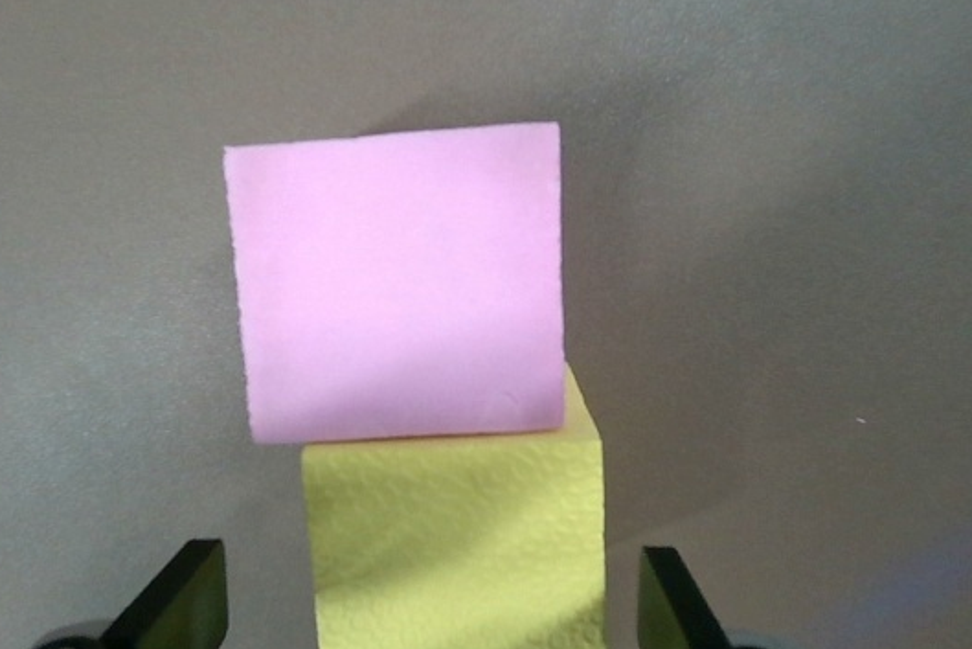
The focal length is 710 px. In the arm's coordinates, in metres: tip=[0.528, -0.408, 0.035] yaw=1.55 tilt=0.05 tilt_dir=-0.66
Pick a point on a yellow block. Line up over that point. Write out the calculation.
Yellow block: at (458, 570)
Going straight down, the gripper lands at: (433, 582)
Error right in the picture ≈ 0.008 m
Error up in the picture ≈ 0.014 m
Picture right, in the arm's axes = (cos(yaw), sin(yaw)) = (cos(1.55), sin(1.55)) = (0.021, 1.000)
Picture up, in the arm's axes = (-sin(yaw), cos(yaw)) = (-1.000, 0.021)
Move = error right · picture right + error up · picture up = 0.008 · (0.021, 1.000) + 0.014 · (-1.000, 0.021) = (-0.014, 0.008) m
Goal = tip + move = (0.528, -0.408) + (-0.014, 0.008) = (0.514, -0.400) m
Distance to move = √((-0.014)² + 0.008²) = 0.016 m
Lined up already (within 0.02 m)? 0.016 < 0.02, so yes
